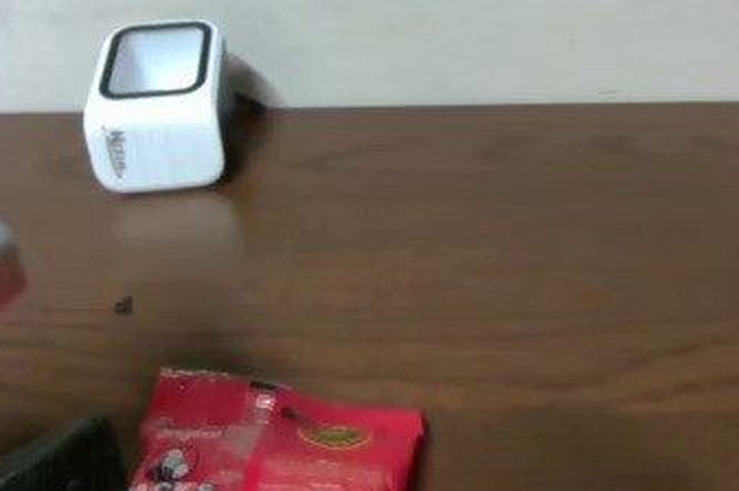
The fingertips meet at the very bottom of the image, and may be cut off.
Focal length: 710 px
The gripper-frame vertical offset from the gripper line to the red snack packet comes out to 115 mm down.
The axial distance from the jaws to the red snack packet is 110 mm.
The left/right gap between the gripper fingers and the red snack packet measures 69 mm to the left.
